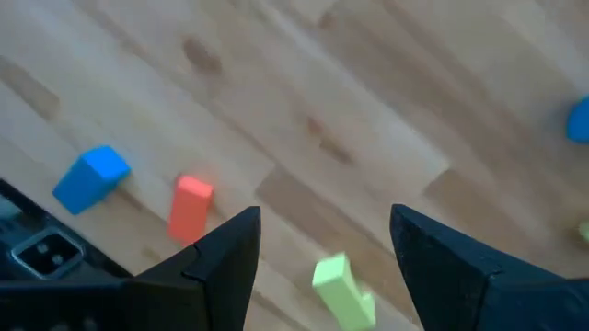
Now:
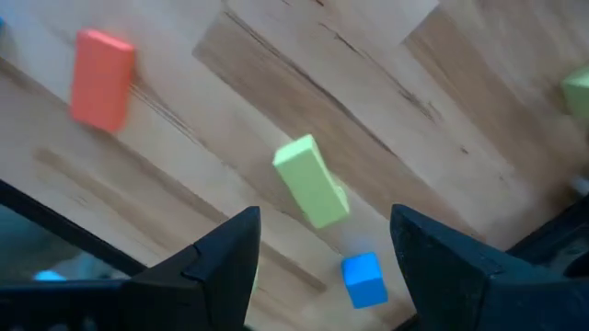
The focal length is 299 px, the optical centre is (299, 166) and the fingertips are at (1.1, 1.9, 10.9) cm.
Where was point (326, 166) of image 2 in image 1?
[356, 277]
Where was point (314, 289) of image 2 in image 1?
out of view
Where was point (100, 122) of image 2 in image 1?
[186, 237]
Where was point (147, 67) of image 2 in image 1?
[221, 201]
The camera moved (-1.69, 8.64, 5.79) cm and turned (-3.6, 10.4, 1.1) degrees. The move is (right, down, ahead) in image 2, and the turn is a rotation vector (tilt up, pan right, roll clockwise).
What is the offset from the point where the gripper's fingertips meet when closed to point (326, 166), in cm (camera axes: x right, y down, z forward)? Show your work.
In image 1: (356, 277)
Lens distortion: small
Without the rotation = (356, 277) rotated by (3.6, -10.4, -1.1) degrees = (302, 254)
Parallax in y = 254 - 166 = 88 px
Pixels from centre = 254 - 166 = 88 px
Depth = (focal length × move down - pixels from centre × move ahead) / parallax = (299 × 8.64 - 88 × 5.79) / 88 = (2583.36 - 509.52) / 88 = 2073.84 / 88 = 23.6 cm
Right of the camera = (x - centre x) × depth / focal length = (326 - 299) × 23.6 / 299 = 2.1 cm
Down from the camera = (y - centre y) × depth / focal length = (166 - 166) × 23.6 / 299 = 0.0 cm
From the fingertips = (right, down, depth) - fingertips = (2.1, 0.0, 23.6) - (1.1, 1.9, 10.9) = (1.0, -1.9, 12.7) cm
Is that point where the fingertips would close? no
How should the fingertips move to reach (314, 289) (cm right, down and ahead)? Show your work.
In image 1: out of view, so can't triangulate
Estimated depth ≈ 28.6 cm
Right of the camera = (x - centre x) × depth / focal length = (314 - 299) × 28.6 / 299 = 1.4 cm
Down from the camera = (y - centre y) × depth / focal length = (289 - 166) × 28.6 / 299 = 11.8 cm
From the fingertips = (right, down, depth) - fingertips = (1.4, 11.8, 28.6) - (1.1, 1.9, 10.9) = (0.3, 9.9, 17.7) cm
Is that point where the fingertips would close? no
